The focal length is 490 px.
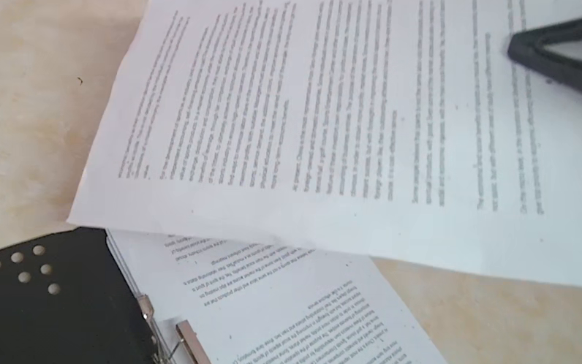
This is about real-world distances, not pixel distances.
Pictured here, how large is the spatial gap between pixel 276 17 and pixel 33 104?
22.2 cm

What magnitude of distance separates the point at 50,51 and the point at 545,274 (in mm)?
434

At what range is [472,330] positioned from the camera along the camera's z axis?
485 mm

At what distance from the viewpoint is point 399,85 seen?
1.059ft

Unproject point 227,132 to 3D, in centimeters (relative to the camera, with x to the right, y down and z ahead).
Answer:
(-4.5, -3.1, 32.7)

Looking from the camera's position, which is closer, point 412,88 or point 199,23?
point 412,88

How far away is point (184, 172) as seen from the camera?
317 millimetres

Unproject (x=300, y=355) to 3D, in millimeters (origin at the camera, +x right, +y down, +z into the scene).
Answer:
(3, 120, 375)

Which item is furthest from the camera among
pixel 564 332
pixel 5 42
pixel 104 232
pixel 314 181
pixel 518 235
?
pixel 564 332

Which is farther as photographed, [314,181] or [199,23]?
[199,23]

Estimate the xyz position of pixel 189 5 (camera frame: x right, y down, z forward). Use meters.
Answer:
(-0.089, -0.140, 0.403)

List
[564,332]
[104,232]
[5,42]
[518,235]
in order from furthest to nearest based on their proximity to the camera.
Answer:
[564,332]
[5,42]
[104,232]
[518,235]

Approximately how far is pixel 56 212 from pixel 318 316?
218 mm

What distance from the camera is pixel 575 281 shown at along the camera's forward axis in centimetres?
25.5

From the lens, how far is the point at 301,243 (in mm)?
283

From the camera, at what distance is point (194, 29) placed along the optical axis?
0.387 m

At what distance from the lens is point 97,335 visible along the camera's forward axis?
309mm

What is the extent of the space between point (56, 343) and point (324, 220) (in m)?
0.182

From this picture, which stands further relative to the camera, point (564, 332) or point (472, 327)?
point (564, 332)

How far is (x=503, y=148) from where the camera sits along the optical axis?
291 mm

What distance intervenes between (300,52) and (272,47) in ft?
0.074

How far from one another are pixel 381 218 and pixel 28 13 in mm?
412

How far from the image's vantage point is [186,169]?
12.51 inches
